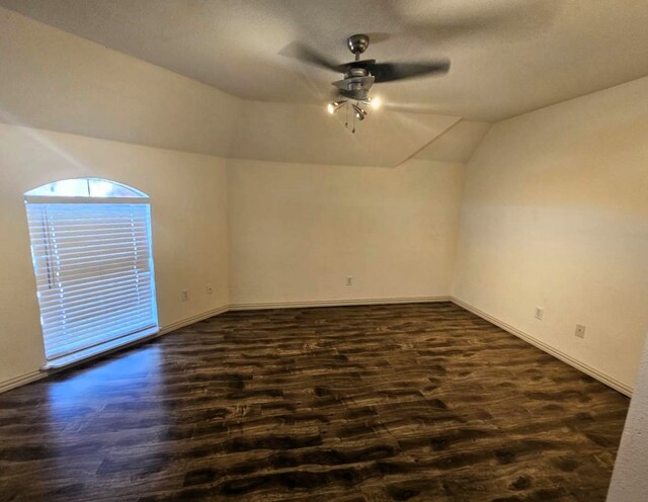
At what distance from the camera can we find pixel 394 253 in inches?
168

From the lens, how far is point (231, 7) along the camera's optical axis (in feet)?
4.79

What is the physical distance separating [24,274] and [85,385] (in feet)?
3.10

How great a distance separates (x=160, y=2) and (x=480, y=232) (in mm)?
3902

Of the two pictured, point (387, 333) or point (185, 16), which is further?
point (387, 333)

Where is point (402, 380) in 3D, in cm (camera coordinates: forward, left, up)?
(248, -65, -107)

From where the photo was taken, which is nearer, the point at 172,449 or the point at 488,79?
the point at 172,449

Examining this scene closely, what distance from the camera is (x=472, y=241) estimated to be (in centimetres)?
409

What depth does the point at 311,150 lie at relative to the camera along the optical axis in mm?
3602

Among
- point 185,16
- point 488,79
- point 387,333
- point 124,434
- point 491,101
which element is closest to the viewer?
point 185,16

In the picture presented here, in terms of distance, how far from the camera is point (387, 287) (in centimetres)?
433

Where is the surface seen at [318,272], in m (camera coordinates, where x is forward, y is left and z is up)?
(4.11, 0.08, -0.30)

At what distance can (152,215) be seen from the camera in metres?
2.96

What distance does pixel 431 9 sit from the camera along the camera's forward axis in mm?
1445

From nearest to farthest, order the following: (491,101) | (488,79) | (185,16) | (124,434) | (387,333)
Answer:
(185,16), (124,434), (488,79), (491,101), (387,333)

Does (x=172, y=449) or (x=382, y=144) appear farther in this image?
(x=382, y=144)

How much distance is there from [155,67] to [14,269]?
179 cm

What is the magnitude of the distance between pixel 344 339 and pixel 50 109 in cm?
309

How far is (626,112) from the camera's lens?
2.32 meters

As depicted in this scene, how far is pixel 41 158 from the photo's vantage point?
2.22 meters

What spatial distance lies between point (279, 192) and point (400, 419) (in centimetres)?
282

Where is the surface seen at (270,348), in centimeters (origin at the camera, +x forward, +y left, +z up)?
(296, 53, -97)

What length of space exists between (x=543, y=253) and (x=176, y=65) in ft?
12.0
